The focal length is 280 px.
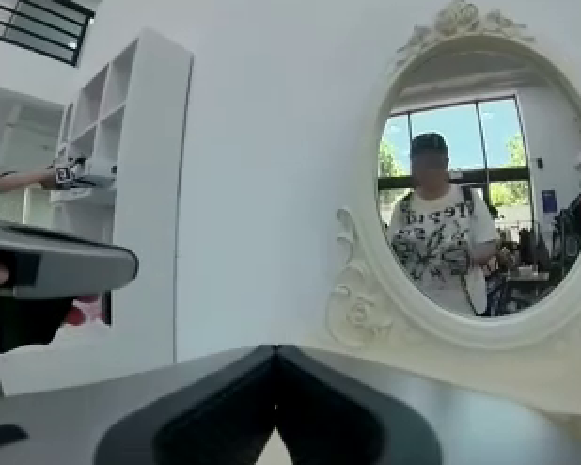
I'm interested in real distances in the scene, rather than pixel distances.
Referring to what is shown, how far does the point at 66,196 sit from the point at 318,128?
4.222 feet

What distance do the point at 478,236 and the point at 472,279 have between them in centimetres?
8.5

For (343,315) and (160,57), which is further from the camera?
(160,57)

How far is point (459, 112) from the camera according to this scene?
0.528 metres

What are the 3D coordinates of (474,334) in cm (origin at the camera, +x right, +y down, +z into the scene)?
(35.0, 19.9, 48.6)

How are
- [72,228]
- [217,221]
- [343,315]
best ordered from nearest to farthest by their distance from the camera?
[343,315] → [217,221] → [72,228]

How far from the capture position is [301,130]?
0.729 m

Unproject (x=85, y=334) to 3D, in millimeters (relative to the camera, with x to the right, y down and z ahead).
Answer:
(-698, 367, 830)

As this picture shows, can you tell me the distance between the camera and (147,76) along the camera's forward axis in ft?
2.969

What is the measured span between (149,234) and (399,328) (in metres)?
0.848

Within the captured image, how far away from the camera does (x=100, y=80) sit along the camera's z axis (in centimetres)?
114.0

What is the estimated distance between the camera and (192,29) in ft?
3.565

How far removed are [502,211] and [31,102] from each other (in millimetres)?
3689

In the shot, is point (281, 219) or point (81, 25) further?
point (81, 25)

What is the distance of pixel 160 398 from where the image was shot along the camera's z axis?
6.9cm

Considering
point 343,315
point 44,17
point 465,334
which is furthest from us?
point 44,17

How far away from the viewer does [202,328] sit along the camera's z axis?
0.937 meters

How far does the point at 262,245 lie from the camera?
0.794m

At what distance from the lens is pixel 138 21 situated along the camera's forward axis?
148.9 centimetres

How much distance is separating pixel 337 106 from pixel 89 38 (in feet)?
10.812

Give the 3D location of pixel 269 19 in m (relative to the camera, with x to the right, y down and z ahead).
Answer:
(-0.064, -0.725, 0.814)

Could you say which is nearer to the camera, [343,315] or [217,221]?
[343,315]

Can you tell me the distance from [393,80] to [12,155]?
415.2 cm
